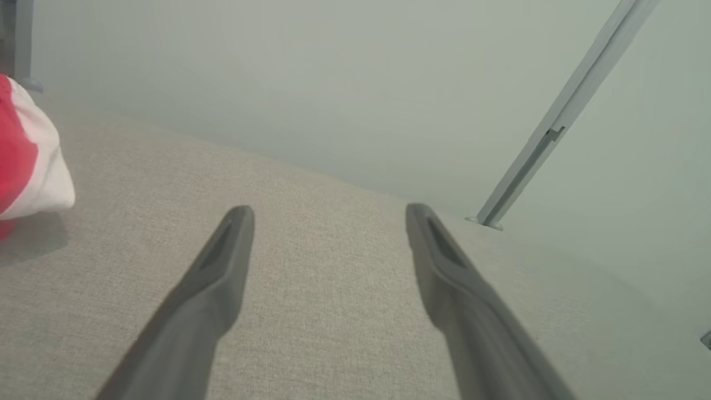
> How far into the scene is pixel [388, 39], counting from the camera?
Depth: 65.9 centimeters.
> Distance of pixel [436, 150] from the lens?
78.5 centimeters or so.
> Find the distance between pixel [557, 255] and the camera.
Pixel [557, 255] sits about 56.6 centimeters away.
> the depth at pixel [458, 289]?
7.6 centimeters from the camera.
